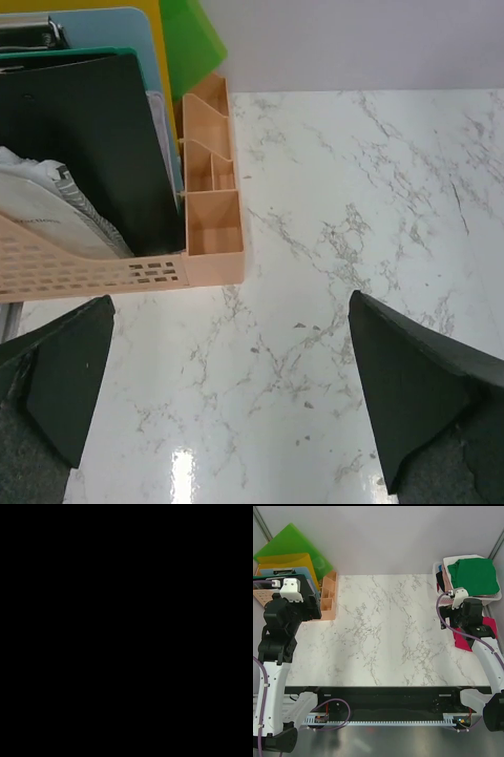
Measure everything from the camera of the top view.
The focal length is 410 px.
Q1. I want to know how far the spot at (x=251, y=67) is from the camera.
[A] 42.7 cm [B] 19.5 cm [C] 28.9 cm [D] 63.2 cm
A1. [D]

Q2. Camera-wise, the spot at (x=240, y=131) or the peach file rack near (x=50, y=273), which is closer?
[A] the peach file rack near (x=50, y=273) [B] the spot at (x=240, y=131)
A2. [A]

Q3. How far away does the spot at (x=259, y=104) sit from the point where this was shot?
[A] 424.5 cm [B] 228.7 cm [C] 66.4 cm [D] 123.2 cm
A3. [C]

Q4. Could you estimate how far the peach compartment holder near (x=212, y=210) is from the camera?
[A] 51.2 cm [B] 213.4 cm [C] 25.1 cm [D] 104.5 cm
A4. [A]

Q5. How far is the spot at (x=439, y=287) from the peach compartment holder near (x=212, y=210)?
[A] 53.1 cm [B] 30.3 cm
A5. [B]

